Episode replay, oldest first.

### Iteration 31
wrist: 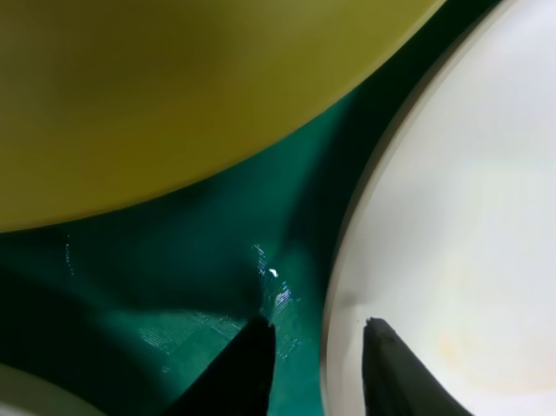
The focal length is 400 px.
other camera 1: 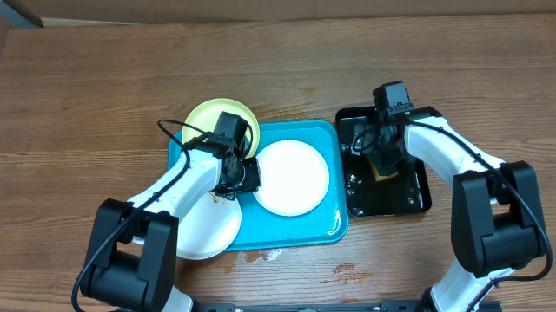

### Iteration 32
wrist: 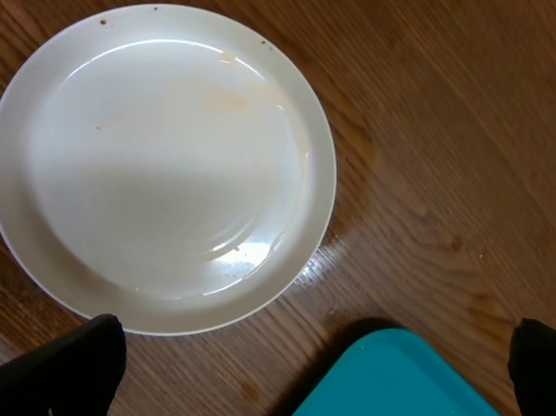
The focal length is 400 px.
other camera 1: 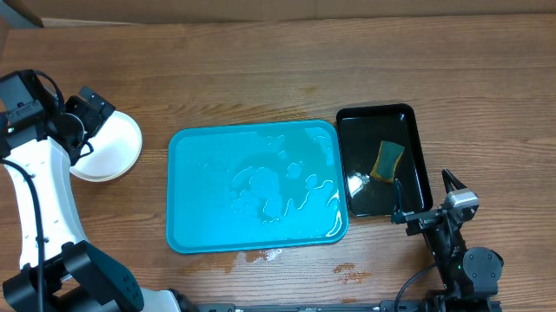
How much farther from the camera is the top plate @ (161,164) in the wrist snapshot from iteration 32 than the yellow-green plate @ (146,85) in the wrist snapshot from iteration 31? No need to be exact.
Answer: 17 cm
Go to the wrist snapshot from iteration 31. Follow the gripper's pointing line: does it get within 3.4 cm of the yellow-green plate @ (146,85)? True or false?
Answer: false
